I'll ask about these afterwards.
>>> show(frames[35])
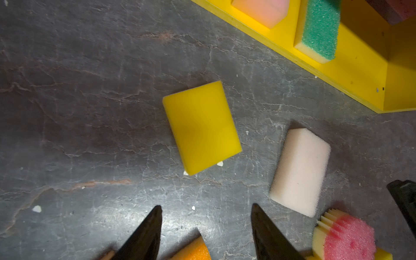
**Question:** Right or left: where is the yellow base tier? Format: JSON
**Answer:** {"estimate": "right"}

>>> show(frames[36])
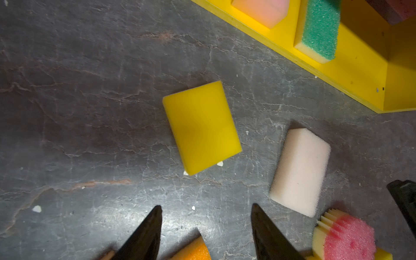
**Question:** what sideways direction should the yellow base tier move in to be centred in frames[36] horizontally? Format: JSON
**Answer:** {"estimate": "left"}

